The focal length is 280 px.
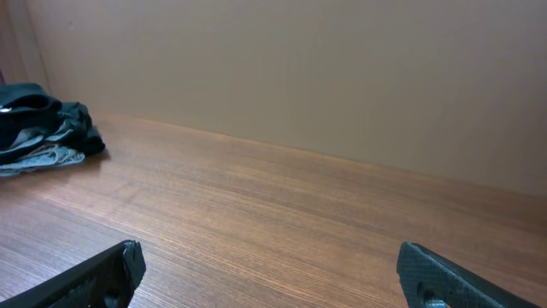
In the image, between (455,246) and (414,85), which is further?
(414,85)

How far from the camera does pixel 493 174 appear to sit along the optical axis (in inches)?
20.51

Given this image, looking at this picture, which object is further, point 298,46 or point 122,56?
point 122,56

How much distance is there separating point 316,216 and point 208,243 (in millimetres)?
165

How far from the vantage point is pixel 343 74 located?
549 millimetres

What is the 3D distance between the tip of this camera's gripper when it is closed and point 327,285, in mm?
252

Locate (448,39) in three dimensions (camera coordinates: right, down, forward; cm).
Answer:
(30.0, -19.2, 46.4)

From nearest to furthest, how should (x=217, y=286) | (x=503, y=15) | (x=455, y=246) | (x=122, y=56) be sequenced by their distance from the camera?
1. (x=217, y=286)
2. (x=455, y=246)
3. (x=503, y=15)
4. (x=122, y=56)

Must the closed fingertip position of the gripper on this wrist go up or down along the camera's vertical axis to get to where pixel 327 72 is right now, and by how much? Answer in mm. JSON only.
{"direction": "up", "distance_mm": 198}

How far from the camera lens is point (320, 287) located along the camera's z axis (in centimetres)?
30.7

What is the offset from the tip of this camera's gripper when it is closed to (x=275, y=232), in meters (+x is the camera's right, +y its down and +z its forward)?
(0.007, 0.075, 0.292)

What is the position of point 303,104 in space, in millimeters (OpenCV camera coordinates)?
(72, -105, 604)

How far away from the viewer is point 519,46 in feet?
1.424

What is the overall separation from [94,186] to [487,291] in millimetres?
534

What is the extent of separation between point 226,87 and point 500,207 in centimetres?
58.9

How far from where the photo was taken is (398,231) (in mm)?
400

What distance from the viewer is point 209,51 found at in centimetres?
63.6

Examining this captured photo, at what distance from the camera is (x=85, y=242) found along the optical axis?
350 mm

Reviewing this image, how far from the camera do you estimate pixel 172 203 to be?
435mm

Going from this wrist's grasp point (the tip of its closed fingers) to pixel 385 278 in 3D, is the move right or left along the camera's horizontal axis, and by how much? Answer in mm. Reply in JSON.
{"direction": "right", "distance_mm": 134}

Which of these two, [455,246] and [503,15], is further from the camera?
[503,15]

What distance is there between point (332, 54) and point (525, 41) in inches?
11.73

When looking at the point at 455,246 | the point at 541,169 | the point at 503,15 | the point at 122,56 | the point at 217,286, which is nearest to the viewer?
the point at 217,286

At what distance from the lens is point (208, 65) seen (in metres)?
0.652

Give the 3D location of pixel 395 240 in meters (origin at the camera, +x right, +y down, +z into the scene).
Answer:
(0.173, 0.122, 0.383)

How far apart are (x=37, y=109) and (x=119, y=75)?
32.3cm

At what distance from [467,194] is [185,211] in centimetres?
49.6
